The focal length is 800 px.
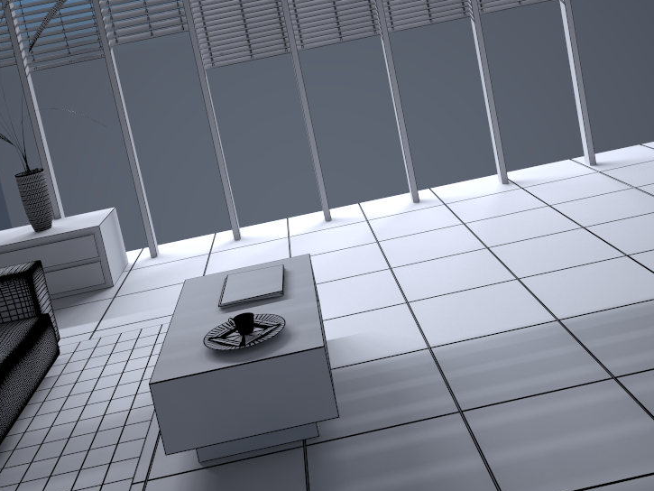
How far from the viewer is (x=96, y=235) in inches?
220

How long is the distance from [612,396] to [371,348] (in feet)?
3.83

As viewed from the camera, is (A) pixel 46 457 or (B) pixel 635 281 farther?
(B) pixel 635 281

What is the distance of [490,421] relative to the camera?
305cm

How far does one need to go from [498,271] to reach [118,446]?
2196 millimetres

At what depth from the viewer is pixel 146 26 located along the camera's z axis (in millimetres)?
5909

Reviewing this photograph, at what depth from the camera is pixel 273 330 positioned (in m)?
3.17

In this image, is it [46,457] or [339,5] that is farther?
[339,5]

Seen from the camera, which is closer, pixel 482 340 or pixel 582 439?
pixel 582 439

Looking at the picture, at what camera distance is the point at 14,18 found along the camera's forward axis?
576cm

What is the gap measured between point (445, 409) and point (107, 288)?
10.5 ft

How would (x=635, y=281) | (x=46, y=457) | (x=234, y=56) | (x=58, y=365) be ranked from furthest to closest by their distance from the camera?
(x=234, y=56) → (x=58, y=365) → (x=635, y=281) → (x=46, y=457)

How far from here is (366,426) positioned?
3.19 metres

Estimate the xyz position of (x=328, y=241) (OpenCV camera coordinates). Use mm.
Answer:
(13, -33, 5719)

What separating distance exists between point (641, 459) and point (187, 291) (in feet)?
7.05

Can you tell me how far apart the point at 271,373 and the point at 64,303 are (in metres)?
3.00

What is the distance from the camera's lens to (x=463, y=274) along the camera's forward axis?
179 inches

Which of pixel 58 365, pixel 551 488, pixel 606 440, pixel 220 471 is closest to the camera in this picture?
pixel 551 488

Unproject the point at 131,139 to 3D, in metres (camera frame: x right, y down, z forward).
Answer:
(-1.50, -0.80, 6.03)

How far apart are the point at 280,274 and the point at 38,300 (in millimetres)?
1448

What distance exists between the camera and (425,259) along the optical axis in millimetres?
4924

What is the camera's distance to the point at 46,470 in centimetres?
336

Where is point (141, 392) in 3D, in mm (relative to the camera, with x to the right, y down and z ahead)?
(-876, 679, 3901)
